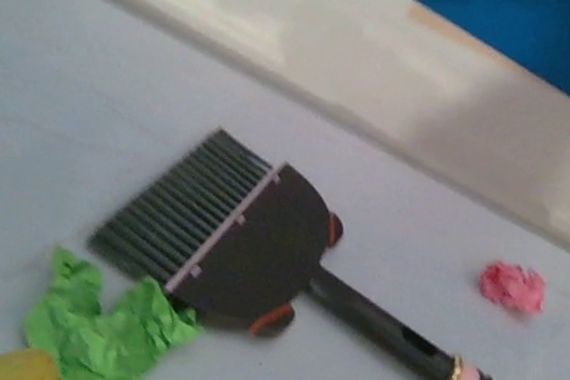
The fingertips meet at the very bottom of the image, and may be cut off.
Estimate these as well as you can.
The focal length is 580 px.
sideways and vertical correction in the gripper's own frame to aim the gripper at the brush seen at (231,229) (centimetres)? Move 7cm left and 12cm down.
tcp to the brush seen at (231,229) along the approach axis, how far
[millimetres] Looks like 241mm.
